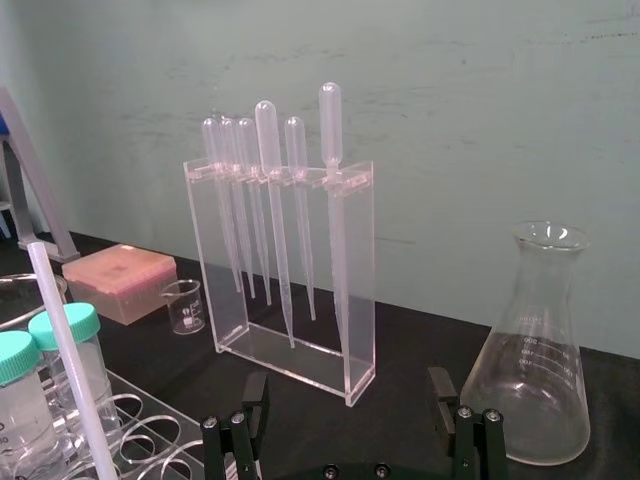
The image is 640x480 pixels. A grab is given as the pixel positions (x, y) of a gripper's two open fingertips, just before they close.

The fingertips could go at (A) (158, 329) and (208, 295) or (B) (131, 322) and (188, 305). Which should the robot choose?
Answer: A

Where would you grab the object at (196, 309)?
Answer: [[157, 319], [214, 303]]

